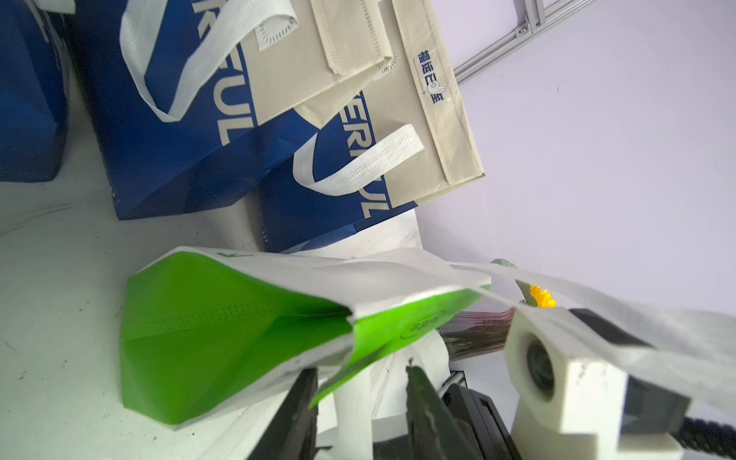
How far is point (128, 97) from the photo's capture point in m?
0.207

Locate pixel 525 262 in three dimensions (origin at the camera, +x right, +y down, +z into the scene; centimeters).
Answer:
(37.8, 7.2, 66.2)

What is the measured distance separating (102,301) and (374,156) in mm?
258

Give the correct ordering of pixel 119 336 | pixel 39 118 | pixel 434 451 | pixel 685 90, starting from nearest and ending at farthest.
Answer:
1. pixel 434 451
2. pixel 39 118
3. pixel 119 336
4. pixel 685 90

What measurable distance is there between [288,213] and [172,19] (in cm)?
18.0

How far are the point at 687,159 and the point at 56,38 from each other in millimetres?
862

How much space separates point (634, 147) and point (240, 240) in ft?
2.451

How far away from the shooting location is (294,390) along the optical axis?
3.19 inches

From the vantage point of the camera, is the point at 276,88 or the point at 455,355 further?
the point at 455,355

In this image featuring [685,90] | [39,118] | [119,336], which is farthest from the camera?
[685,90]

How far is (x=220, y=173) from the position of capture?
9.48 inches

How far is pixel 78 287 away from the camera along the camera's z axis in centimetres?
21.8

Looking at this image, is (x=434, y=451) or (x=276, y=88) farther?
(x=276, y=88)

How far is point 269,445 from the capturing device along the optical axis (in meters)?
0.063

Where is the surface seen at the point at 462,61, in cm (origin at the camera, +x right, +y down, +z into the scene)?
(25.3, -42.4, 73.9)

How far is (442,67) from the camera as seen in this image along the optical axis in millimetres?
255

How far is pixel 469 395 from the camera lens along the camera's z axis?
0.159 metres

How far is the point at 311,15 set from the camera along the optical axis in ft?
0.513

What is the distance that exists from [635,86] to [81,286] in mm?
901

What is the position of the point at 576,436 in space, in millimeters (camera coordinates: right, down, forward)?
(74, 68, 98)

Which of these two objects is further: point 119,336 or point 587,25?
point 587,25

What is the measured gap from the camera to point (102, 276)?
231 mm

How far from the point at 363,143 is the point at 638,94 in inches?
25.05
